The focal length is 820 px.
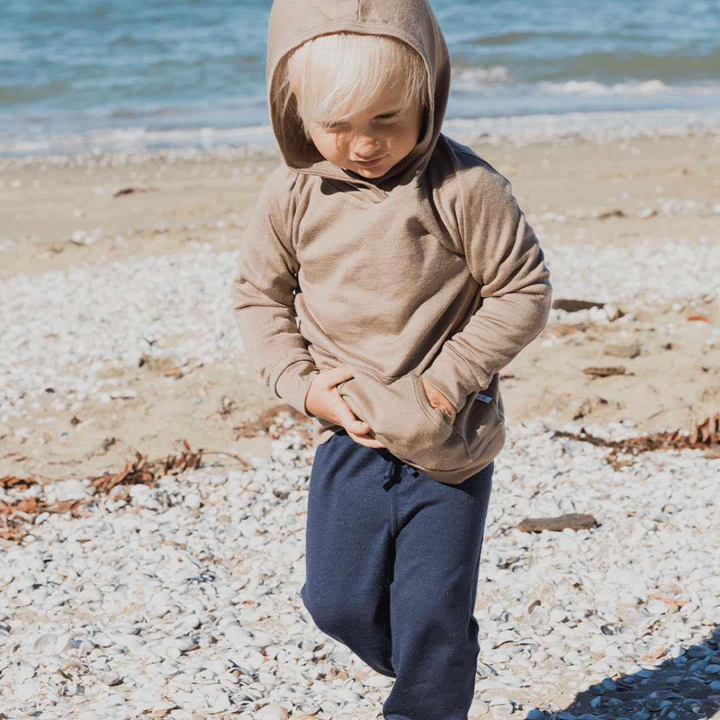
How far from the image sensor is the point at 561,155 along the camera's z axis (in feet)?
39.0

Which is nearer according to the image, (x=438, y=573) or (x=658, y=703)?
(x=438, y=573)

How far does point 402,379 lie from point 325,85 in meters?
0.68

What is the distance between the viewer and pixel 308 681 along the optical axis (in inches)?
108

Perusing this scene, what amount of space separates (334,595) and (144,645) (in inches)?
46.1

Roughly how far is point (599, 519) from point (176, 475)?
81.5 inches

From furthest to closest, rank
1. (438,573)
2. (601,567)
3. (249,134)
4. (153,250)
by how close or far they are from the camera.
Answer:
(249,134)
(153,250)
(601,567)
(438,573)

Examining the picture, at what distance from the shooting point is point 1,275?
7.47 m

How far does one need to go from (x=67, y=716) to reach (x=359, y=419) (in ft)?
4.78

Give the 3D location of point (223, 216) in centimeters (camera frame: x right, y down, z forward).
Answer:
(-153, -160, 909)

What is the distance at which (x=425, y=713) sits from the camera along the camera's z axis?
2.05 metres

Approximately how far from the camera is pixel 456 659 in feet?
6.58

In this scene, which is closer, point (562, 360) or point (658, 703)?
point (658, 703)

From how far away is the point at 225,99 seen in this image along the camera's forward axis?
18469 millimetres

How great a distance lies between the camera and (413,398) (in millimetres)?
1886

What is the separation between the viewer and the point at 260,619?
3062 millimetres

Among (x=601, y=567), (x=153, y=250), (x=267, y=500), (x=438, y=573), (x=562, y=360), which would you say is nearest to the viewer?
(x=438, y=573)

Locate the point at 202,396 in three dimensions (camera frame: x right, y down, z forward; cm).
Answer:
(-96, 22, 498)

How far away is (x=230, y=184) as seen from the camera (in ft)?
35.2

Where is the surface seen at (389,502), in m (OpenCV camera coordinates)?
(0.07, 0.35, 2.01)

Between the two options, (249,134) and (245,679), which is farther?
(249,134)

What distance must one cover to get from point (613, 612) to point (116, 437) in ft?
9.42

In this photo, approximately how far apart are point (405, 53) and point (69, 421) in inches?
147
